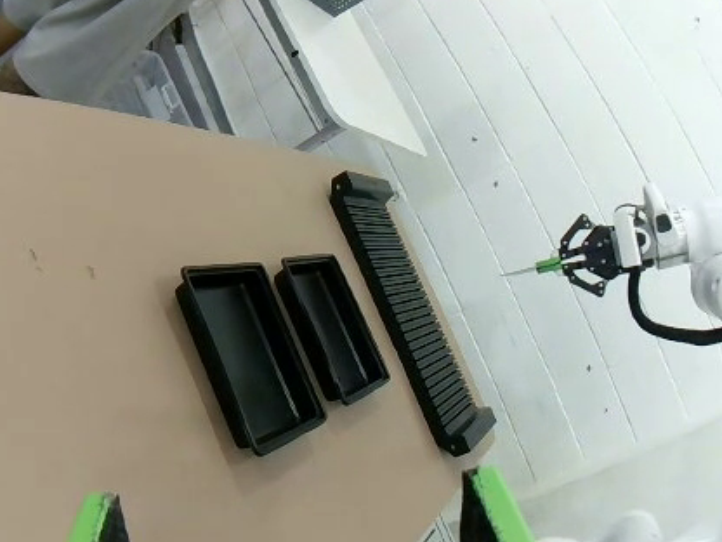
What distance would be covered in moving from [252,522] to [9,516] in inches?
9.46

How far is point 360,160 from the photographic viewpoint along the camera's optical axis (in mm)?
2234

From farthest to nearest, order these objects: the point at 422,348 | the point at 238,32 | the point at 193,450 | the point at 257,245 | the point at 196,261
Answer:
the point at 238,32
the point at 422,348
the point at 257,245
the point at 196,261
the point at 193,450

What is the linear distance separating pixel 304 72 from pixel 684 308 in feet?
4.471

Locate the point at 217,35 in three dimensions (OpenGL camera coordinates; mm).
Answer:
(-594, 1009, -2506)

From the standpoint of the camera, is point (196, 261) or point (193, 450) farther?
point (196, 261)

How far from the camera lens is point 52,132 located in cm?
52.4

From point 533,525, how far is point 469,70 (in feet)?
5.184

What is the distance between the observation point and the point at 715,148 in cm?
171.0

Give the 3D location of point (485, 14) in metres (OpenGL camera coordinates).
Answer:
(0.435, 0.879, -2.016)

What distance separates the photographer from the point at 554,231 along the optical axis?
196.5cm

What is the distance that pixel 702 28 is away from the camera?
1692 millimetres

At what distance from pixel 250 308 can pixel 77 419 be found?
274mm

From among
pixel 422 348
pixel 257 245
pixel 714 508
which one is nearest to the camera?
pixel 257 245

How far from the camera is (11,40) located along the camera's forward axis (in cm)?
129.3

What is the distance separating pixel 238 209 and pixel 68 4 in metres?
0.818

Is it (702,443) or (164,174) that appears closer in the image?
(164,174)

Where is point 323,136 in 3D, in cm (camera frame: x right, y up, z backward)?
(-8.9, 33.2, -152.3)

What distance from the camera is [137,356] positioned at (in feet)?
1.656

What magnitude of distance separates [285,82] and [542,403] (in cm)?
152.4

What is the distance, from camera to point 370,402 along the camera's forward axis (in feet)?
2.667

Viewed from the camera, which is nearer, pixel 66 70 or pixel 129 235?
pixel 129 235

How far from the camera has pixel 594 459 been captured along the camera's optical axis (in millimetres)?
1933
